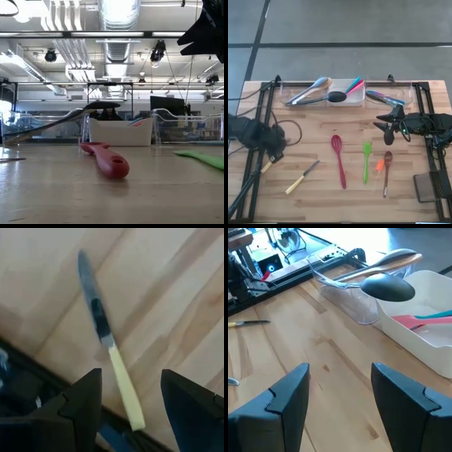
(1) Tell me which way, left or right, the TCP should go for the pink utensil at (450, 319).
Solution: Right.
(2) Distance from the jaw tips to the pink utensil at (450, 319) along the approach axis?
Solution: ~9.0 inches.
